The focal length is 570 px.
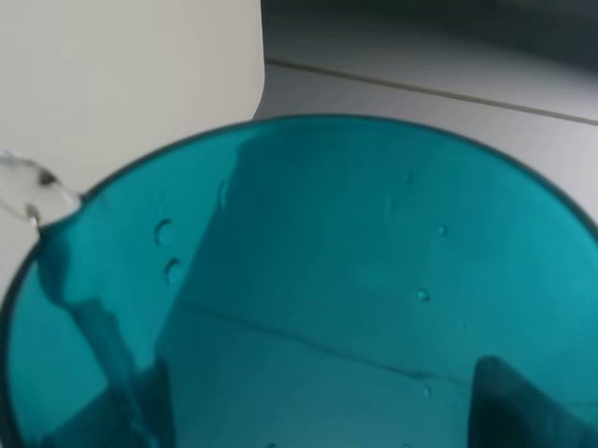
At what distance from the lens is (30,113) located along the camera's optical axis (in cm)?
26.7

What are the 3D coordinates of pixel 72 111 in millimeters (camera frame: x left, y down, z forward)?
(118, -59, 297)

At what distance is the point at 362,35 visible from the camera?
2.407 feet

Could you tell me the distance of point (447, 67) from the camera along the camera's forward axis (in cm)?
72.2

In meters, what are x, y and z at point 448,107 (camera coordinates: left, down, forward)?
(-0.180, -0.145, 0.701)

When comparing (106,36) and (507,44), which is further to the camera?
(507,44)

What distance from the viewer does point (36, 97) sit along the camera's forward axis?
26.9 centimetres

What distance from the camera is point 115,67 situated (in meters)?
0.326

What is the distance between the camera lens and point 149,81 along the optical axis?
1.198 ft

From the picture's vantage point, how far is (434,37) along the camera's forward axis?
2.428ft

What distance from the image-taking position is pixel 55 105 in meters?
0.284

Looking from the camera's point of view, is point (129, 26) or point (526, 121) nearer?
point (129, 26)

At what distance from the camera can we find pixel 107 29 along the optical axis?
31.1 centimetres

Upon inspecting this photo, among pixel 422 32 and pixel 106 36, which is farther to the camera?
pixel 422 32

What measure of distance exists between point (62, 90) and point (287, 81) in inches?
17.58

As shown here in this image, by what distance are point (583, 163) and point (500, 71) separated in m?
0.154

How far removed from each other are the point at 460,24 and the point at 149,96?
1.715 ft

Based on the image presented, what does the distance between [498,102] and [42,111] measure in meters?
0.574

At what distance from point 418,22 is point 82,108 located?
55.6cm

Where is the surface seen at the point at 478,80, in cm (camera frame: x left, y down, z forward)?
(-22.2, -18.1, 71.6)
